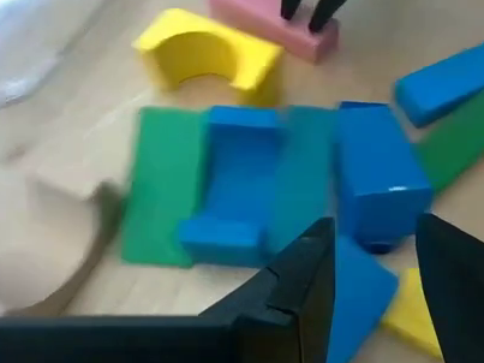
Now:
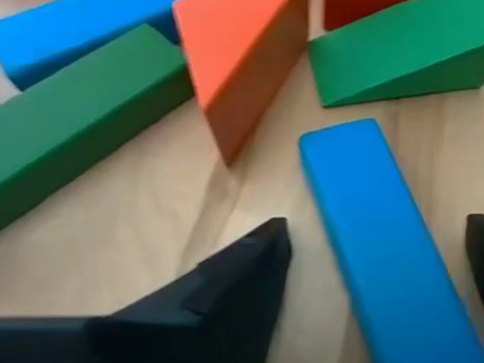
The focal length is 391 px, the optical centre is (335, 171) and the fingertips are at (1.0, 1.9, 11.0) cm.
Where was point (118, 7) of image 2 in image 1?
[467, 76]
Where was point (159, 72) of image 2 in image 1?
out of view
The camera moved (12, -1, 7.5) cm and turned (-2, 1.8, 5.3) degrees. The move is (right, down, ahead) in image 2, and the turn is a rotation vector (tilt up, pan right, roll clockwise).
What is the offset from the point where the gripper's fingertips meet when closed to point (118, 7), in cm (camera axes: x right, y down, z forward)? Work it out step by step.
In image 1: (467, 76)
Lens distortion: small
With the camera's turn undone = (467, 76) rotated by (2, -1.8, -5.3) degrees = (445, 51)
Disparity in x = 445 - 118 = 327 px
Pixels from centre = 445 - 335 = 110 px
Depth = (focal length · move right - pixels from centre · move ahead) / disparity = (391 · 12 - 110 · 7.5) / 327 = (4692 - 825) / 327 = 3867 / 327 = 11.8 cm
Right of the camera ≈ -6.7 cm
Down from the camera ≈ -5.0 cm
Offset = (right, down, depth) - fingertips = (-6.7, -5.0, 11.8) - (1.0, 1.9, 11.0) = (-7.7, -6.9, 0.8) cm
Would closing now pinch that exact spot? no
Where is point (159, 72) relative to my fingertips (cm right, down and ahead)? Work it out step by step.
In image 1: out of view, so can't triangulate
Estimated depth ≈ 10.7 cm
Right of the camera = (x - centre x) · depth / focal length = (159 - 335) · 10.7 / 391 = -4.8 cm
Down from the camera = (y - centre y) · depth / focal length = (72 - 171) · 10.7 / 391 = -2.7 cm
Offset = (right, down, depth) - fingertips = (-4.8, -2.7, 10.7) - (1.0, 1.9, 11.0) = (-5.8, -4.6, -0.3) cm
Would closing now pinch that exact spot? no
